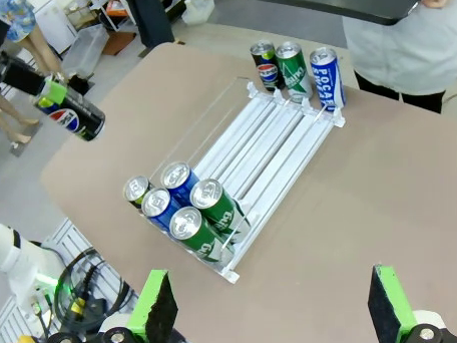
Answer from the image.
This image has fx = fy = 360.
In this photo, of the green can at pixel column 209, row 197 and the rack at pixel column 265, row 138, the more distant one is the rack.
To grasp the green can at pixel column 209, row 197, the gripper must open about 1.9 inches.
